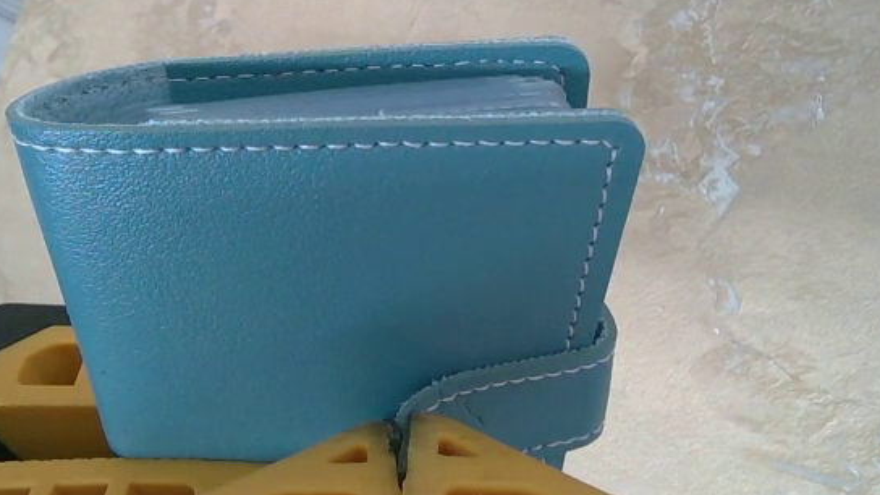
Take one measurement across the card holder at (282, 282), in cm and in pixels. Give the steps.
Physical size: about 7.1 cm
Opposite edges: (59, 277), (616, 246)
Apparent size = sqrt((616 - 59)^2 + (277 - 246)^2) = 558 px
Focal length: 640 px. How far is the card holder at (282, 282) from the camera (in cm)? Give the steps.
Distance from the camera = focal length * physical size / apparent size = 640 * 7.1 / 558 = 8.1 cm
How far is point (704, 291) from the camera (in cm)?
24.2
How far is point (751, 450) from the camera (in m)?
0.225
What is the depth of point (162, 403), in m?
0.092
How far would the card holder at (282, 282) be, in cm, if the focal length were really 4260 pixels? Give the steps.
Distance from the camera = focal length * physical size / apparent size = 4260 * 7.1 / 558 = 54.2 cm
